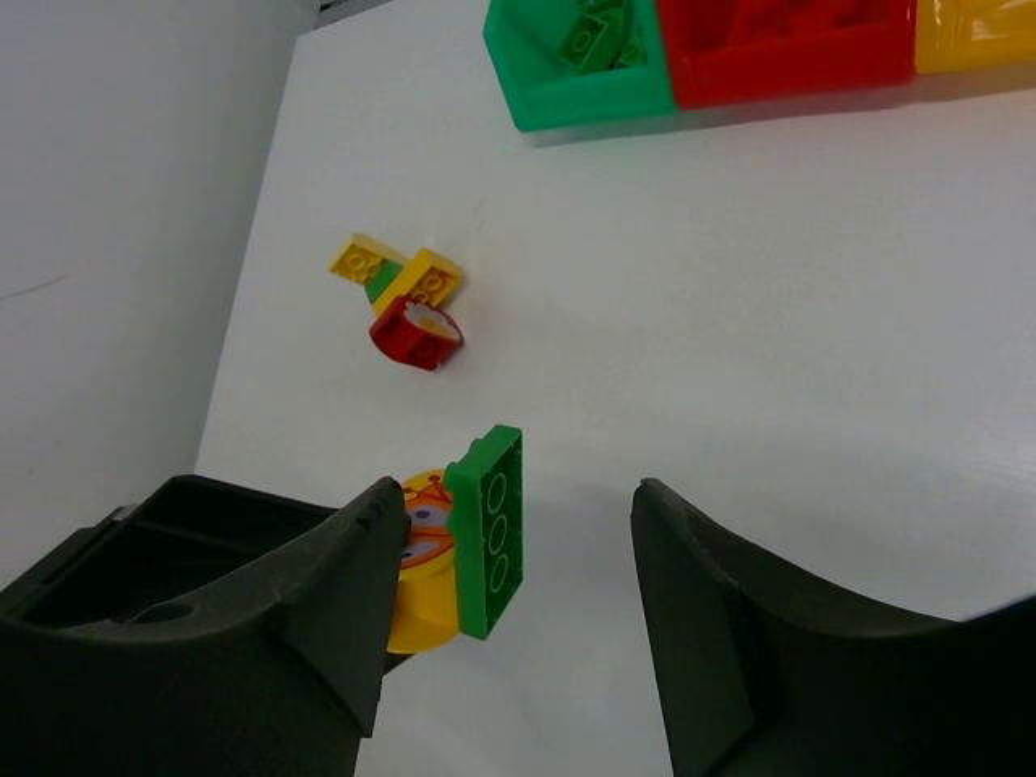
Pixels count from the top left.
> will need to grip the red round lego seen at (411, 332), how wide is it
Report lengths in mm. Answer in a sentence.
The red round lego seen at (411, 332) has a width of 57mm.
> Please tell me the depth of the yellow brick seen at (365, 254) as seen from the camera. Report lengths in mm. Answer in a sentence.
The yellow brick seen at (365, 254) sits 471mm from the camera.
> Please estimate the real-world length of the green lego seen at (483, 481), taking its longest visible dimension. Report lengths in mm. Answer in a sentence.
Taking its longest dimension, the green lego seen at (483, 481) measures about 66mm.
